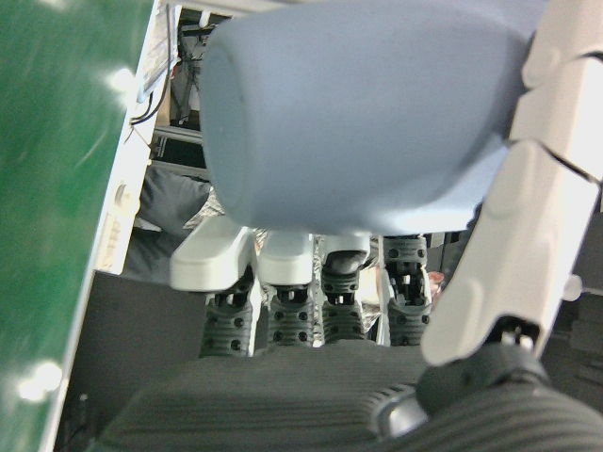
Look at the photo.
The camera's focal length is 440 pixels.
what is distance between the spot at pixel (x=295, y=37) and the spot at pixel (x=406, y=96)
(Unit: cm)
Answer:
~4.6 cm
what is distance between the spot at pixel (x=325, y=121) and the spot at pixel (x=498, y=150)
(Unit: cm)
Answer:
~6.1 cm
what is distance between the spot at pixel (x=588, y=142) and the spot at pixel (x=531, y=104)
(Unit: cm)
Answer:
~1.5 cm
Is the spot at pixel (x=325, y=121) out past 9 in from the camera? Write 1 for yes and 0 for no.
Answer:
0
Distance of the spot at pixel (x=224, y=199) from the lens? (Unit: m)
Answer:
~0.165 m
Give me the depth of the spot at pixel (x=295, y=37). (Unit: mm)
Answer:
~159 mm
